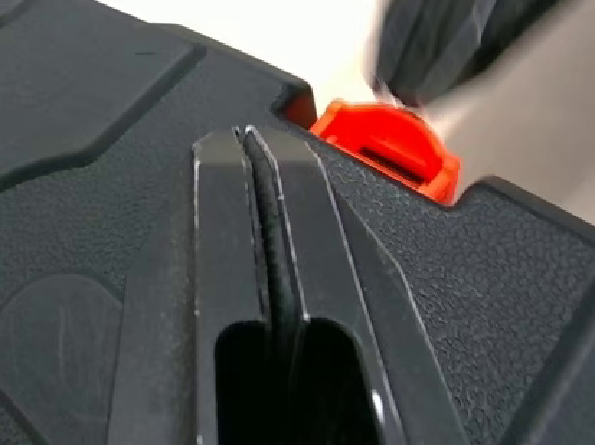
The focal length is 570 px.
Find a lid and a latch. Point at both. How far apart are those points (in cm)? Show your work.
Lid: at (43, 246), depth ≈ 10.8 cm
Latch: at (385, 144), depth ≈ 12.5 cm
Difference across the image ≈ 7.3 cm
Depth difference = 12.5 - 10.8 = 1.7 cm
Straight-line distance = √(difference across the image² + depth difference²) = √(7.3² + 1.7²) = 7.5 cm
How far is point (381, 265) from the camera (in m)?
0.064
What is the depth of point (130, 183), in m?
0.120
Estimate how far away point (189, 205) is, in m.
0.072
